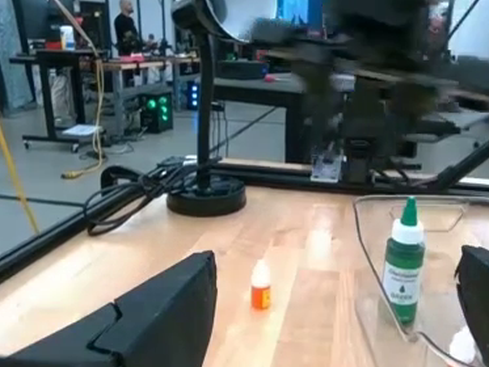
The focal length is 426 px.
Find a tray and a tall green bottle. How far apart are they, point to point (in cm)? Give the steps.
Tray: pixel (438, 302), depth ≈ 45.1 cm
Tall green bottle: pixel (404, 266), depth ≈ 39.2 cm
Offset in the image plane ≈ 7.2 cm
Depth offset = 45.1 - 39.2 = 5.9 cm
Straight-line distance = √(offset in the image plane² + depth offset²) = √(7.2² + 5.9²) = 9.3 cm
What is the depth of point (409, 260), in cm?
38.8
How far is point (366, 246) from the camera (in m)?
0.568
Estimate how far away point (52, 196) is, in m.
3.061
